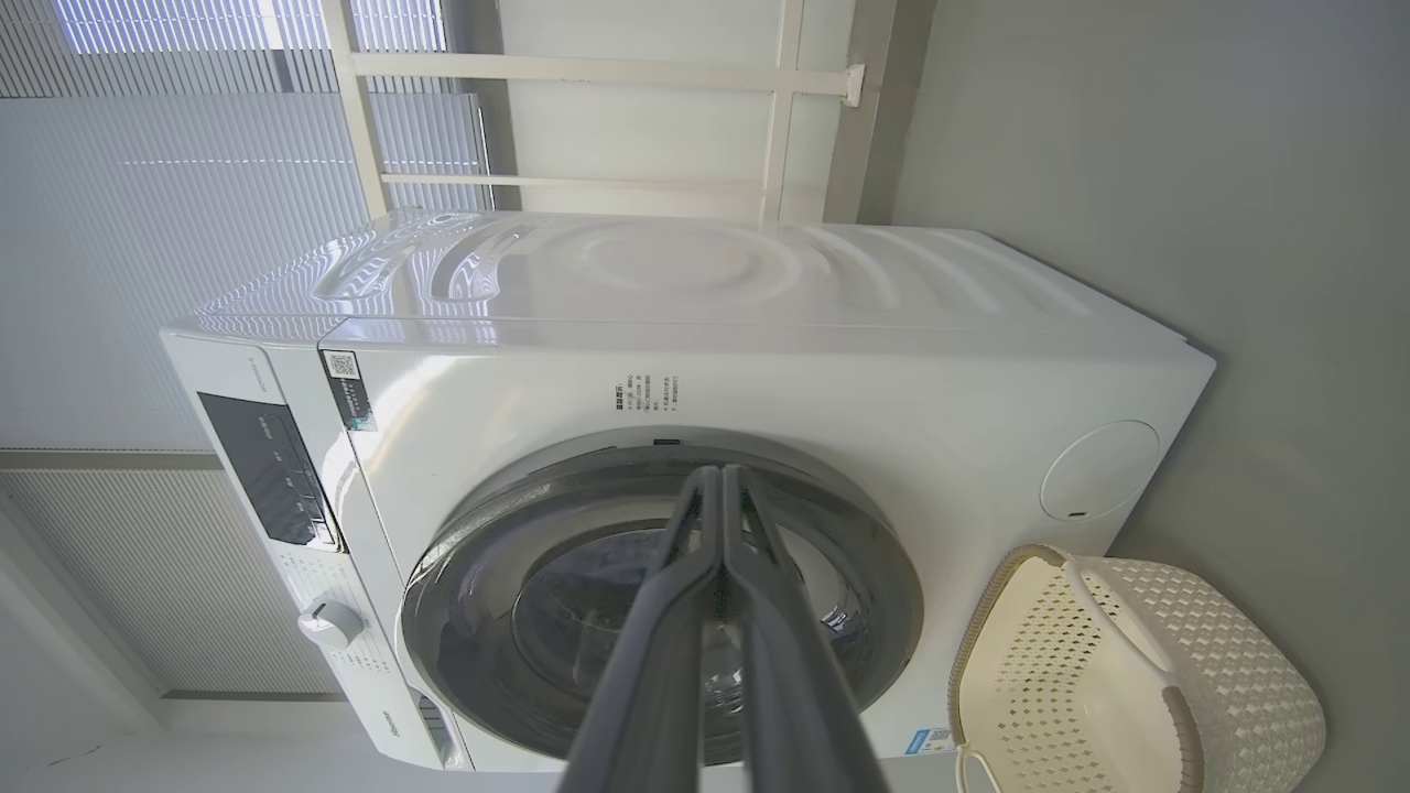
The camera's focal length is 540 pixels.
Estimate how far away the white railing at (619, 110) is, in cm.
97.5
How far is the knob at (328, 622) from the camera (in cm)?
48.2
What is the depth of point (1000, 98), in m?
0.73
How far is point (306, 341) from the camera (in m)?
0.35
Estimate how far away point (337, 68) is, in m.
0.89
